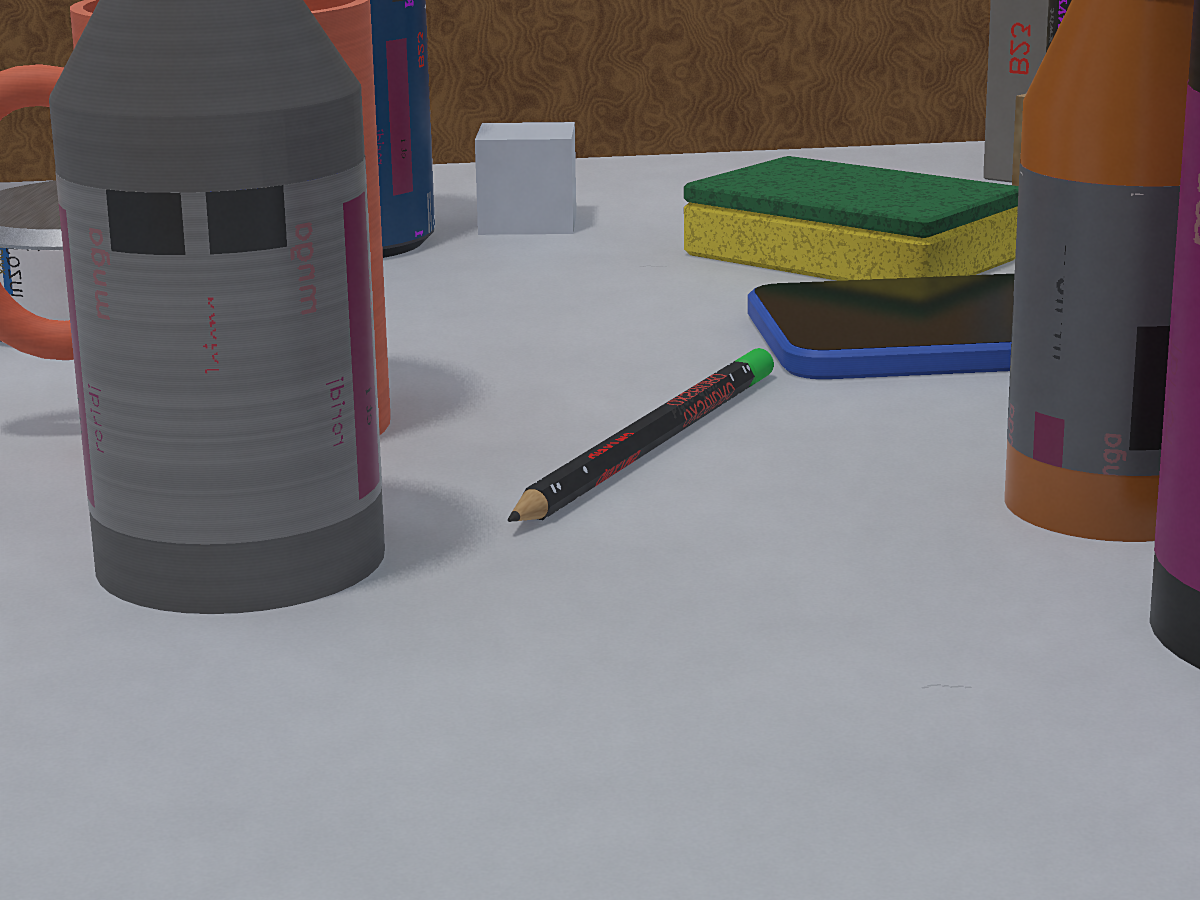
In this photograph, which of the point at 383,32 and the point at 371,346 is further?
the point at 383,32

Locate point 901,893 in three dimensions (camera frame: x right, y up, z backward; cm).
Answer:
(4.5, -6.7, -32.2)

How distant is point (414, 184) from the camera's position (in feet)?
2.344

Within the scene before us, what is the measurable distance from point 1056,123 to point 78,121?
0.642 feet

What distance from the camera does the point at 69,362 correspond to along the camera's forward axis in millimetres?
602

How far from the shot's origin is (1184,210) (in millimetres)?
385

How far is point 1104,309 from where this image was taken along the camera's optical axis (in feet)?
1.454

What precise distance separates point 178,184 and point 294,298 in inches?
1.24

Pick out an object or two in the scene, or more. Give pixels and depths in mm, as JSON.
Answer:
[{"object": "pencil", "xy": [640, 437], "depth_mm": 511}, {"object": "block", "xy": [526, 178], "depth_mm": 740}]

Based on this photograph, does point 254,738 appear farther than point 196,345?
No

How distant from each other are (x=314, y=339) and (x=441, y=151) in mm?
740

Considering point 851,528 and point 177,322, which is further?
point 851,528

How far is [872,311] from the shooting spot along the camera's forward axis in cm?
60.9

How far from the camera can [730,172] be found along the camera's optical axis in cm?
72.2

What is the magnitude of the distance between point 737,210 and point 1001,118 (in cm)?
16.6

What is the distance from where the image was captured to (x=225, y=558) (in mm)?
424

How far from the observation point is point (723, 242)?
0.700 m

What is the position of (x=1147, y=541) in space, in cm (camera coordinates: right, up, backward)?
(11.7, -2.0, -45.8)
